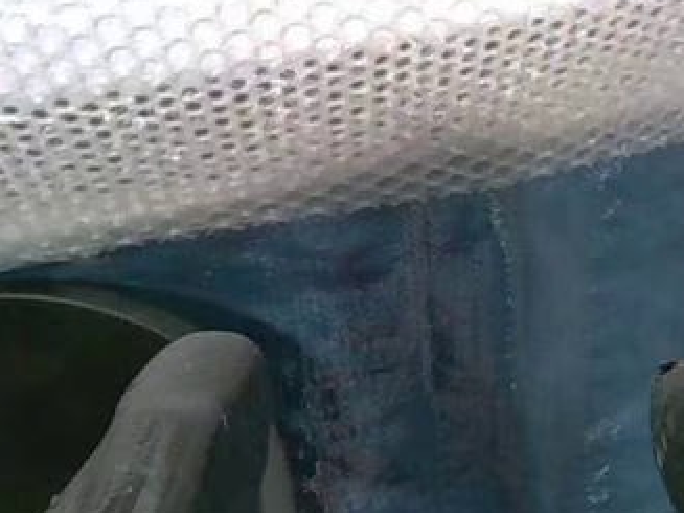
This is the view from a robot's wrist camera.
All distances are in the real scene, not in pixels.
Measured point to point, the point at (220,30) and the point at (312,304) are 13.8 cm apart.
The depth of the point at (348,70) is 27.4 cm.
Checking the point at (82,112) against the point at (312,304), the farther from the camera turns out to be the point at (312,304).
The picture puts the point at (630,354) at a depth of 38.0 cm.
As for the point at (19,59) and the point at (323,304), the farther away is the point at (323,304).
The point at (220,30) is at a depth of 26.1 cm.
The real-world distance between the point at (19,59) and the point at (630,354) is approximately 27.7 cm.
